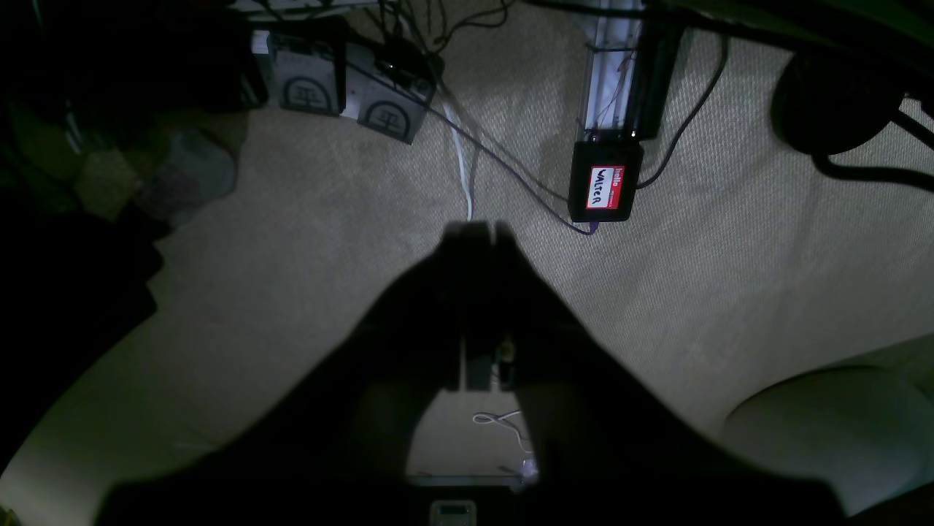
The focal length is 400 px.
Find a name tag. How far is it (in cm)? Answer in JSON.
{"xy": [606, 182], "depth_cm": 63.7}
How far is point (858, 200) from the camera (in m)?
0.68
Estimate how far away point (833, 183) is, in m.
0.66
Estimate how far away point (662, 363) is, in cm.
97.0
